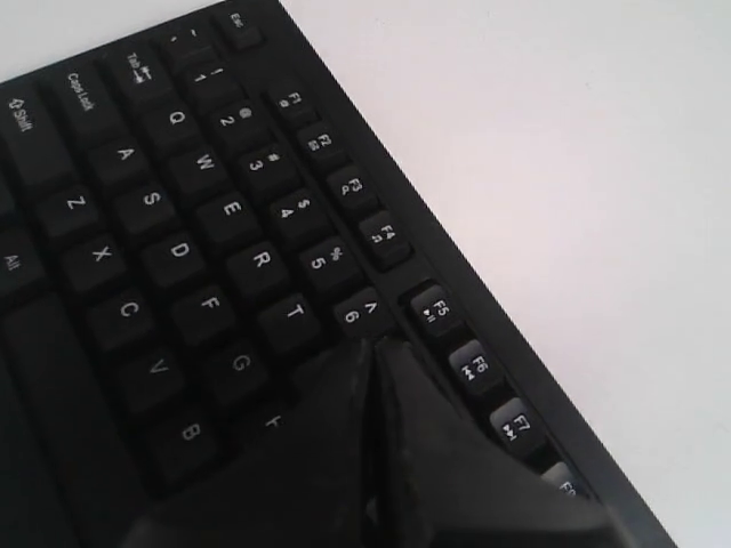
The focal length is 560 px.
In the left-right direction, how far is the keyboard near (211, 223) from the fingers, in centimetres?
Answer: left by 4.7
Along the approach axis, how far is the keyboard ahead of the jaws, in centimetres? Just the number.
Answer: 6.2
Tell me whether the hand should shift up or down, as the wrist camera sees it, to point at the keyboard.
Answer: up
